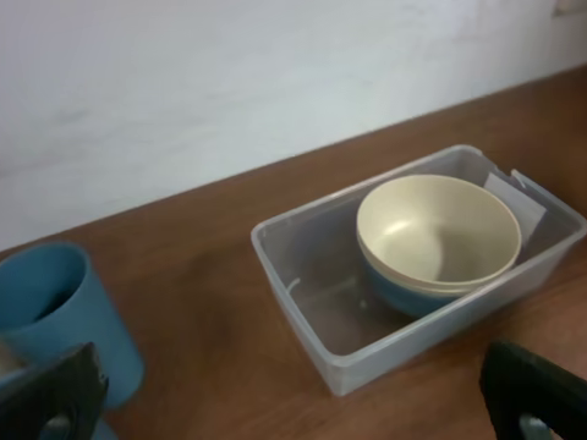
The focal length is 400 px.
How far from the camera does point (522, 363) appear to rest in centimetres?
7.9

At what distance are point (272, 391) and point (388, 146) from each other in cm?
47.0

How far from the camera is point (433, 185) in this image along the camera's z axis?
1.597 feet

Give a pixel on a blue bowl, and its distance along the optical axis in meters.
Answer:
[405,295], 0.407 meters

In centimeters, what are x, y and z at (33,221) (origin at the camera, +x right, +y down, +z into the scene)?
(-38.7, 0.3, 58.9)

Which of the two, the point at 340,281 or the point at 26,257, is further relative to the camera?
the point at 340,281

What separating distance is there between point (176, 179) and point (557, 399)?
63.5 cm

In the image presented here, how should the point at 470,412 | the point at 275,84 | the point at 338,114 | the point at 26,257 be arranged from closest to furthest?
1. the point at 26,257
2. the point at 470,412
3. the point at 275,84
4. the point at 338,114

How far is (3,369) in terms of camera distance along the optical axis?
357 millimetres

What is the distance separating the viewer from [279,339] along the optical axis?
1.477 feet

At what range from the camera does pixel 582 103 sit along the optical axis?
0.760 meters

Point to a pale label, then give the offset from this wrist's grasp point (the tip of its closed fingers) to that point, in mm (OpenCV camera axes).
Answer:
(515,201), offset (266, -57, 375)

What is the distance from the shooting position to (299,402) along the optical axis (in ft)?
1.304

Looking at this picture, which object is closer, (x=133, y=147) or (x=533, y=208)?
(x=533, y=208)

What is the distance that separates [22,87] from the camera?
0.481 m

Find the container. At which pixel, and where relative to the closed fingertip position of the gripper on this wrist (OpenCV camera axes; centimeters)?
(307, 300), offset (1.8, 6.4, 38.9)

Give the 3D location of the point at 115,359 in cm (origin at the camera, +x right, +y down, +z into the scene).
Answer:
(-16.9, 13.3, 37.6)

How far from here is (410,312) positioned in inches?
17.00

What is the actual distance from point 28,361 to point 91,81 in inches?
13.86

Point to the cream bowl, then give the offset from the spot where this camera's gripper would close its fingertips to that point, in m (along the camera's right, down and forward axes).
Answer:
[439, 232], offset (0.185, -0.018, 0.404)

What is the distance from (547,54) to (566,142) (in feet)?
0.935
